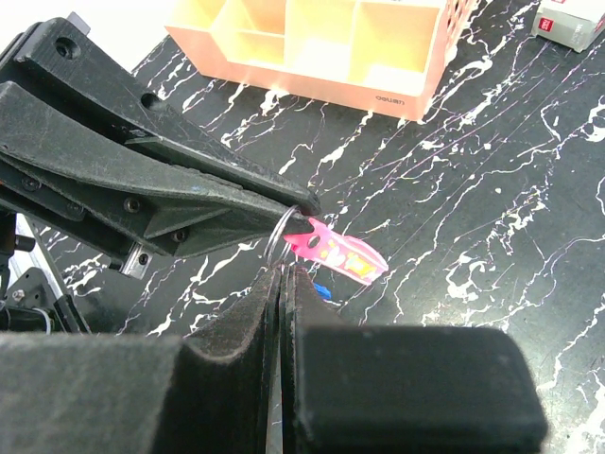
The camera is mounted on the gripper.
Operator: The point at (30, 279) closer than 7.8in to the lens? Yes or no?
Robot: No.
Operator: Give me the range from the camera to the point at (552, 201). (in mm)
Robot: ~327mm.
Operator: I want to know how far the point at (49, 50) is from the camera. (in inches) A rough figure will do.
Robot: ~5in.
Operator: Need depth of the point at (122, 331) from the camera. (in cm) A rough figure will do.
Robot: ~42cm.
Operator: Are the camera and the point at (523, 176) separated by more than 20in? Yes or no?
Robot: No.
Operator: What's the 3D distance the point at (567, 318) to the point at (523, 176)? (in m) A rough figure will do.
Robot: ~0.13m.
